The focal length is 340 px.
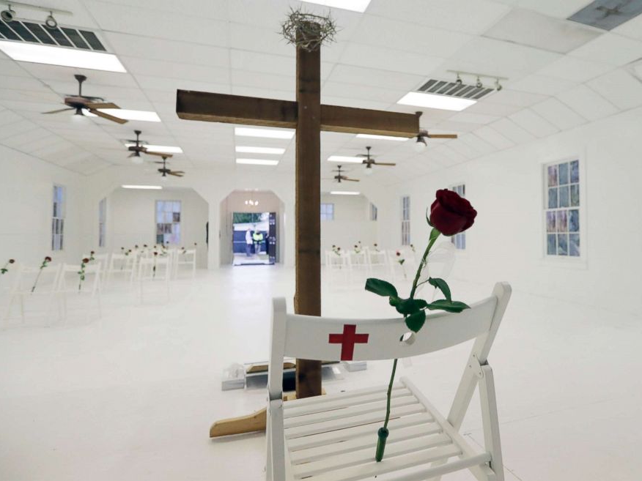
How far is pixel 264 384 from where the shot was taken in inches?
88.1

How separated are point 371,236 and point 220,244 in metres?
5.73

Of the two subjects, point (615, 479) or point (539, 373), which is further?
point (539, 373)

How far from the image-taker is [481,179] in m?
7.13

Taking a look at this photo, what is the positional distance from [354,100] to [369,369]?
3.77 meters

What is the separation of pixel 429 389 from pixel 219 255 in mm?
9584

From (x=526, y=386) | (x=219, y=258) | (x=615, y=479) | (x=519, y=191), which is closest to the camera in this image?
(x=615, y=479)

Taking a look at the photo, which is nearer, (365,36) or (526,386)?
(526,386)

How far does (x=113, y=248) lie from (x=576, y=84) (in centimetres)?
1267

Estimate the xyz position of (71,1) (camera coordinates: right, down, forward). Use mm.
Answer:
(-2003, -1925, 2855)

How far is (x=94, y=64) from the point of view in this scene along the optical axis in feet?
12.9

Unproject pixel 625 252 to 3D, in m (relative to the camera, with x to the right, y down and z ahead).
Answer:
(4.02, 0.17, 4.31)

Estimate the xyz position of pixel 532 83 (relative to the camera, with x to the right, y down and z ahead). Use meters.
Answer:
(2.69, -1.99, 4.21)

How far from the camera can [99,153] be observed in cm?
848

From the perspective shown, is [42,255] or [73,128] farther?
[42,255]

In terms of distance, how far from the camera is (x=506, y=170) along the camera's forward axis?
6.42m

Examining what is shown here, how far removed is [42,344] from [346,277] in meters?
5.70

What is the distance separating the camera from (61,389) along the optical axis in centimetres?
226

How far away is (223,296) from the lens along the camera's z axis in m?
5.98

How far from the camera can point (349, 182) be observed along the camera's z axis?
1156cm

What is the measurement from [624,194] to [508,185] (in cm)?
214

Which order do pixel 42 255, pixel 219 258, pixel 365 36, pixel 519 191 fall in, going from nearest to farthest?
pixel 365 36
pixel 519 191
pixel 42 255
pixel 219 258

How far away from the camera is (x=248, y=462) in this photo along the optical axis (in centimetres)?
147
